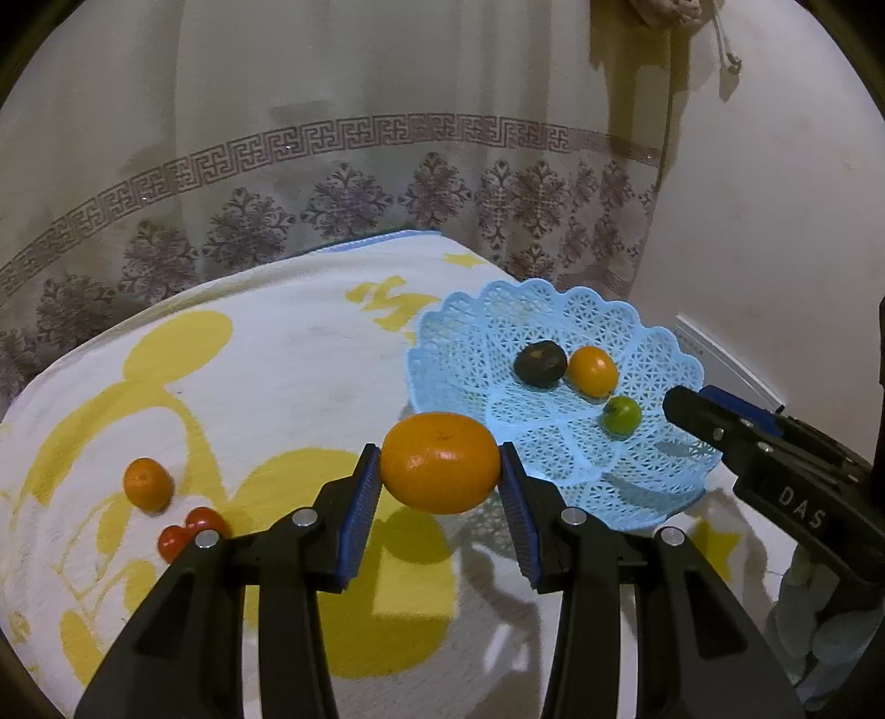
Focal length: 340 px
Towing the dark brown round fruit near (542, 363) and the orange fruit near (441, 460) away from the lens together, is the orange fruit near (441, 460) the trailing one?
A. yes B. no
A
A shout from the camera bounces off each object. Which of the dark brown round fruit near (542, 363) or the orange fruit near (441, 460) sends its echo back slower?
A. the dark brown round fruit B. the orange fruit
A
